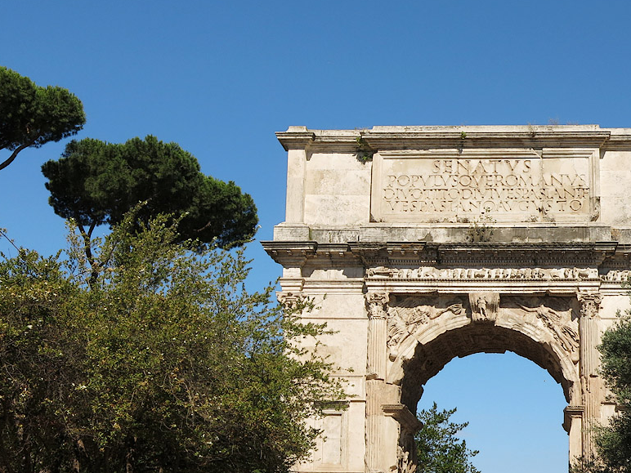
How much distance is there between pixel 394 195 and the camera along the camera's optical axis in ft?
72.9

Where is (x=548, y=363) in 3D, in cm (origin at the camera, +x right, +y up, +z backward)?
(459, -251, -2203)

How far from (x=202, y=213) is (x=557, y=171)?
37.8ft

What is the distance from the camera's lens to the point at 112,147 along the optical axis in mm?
29082

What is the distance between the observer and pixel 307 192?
2247cm

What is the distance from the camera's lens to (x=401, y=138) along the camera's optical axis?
73.4 feet

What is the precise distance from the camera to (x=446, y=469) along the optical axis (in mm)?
38001

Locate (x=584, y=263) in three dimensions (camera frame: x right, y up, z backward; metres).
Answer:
(5.05, -0.51, -20.97)

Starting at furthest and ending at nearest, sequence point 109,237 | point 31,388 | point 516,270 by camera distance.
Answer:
point 516,270, point 109,237, point 31,388

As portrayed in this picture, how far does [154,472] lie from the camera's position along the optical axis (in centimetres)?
1847

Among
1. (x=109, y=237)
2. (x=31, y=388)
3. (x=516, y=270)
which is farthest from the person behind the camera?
(x=516, y=270)

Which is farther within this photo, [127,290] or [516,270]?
[516,270]

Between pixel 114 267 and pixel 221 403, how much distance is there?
3072 millimetres

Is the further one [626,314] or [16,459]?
[626,314]

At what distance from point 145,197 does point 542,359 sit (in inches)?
465

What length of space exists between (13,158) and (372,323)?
36.1ft

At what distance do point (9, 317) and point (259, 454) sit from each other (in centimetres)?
469

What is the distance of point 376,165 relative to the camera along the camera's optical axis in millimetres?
22395

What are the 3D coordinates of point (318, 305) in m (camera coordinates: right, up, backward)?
(0.05, -1.34, -21.64)

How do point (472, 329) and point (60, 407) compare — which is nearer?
point (60, 407)

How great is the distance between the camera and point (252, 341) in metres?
17.8

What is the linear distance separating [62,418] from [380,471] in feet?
25.0

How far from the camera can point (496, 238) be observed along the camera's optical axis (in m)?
21.3
